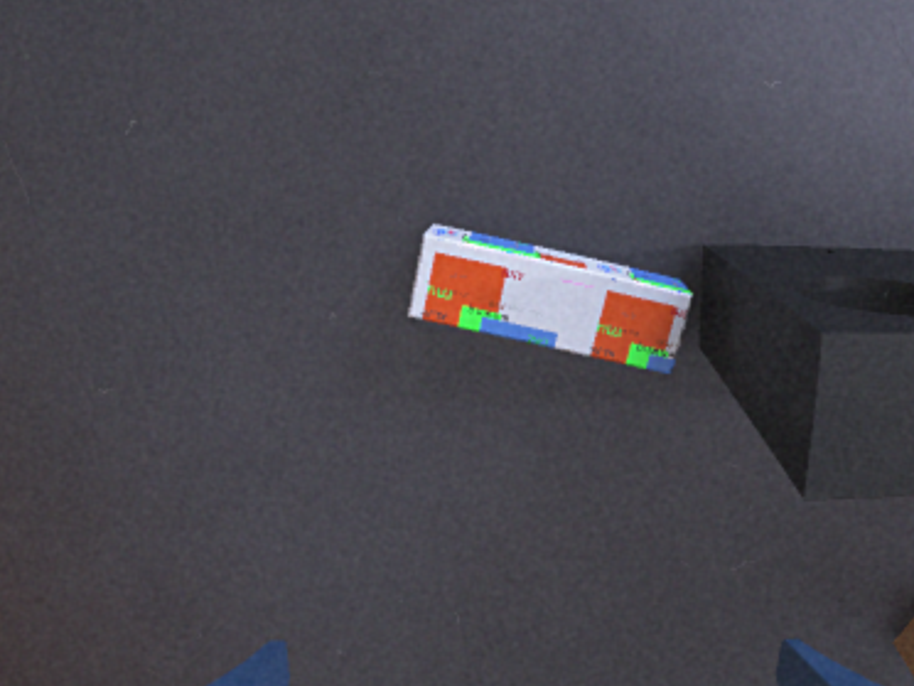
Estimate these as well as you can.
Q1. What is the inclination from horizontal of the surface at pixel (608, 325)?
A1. Approximately 0°

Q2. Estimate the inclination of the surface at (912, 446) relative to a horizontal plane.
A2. Approximately 0°

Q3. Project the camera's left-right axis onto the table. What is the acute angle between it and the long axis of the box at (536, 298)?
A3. Approximately 11°

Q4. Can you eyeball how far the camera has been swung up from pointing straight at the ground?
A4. Approximately 16°

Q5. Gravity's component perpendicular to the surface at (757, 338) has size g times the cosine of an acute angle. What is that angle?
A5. Approximately 90°

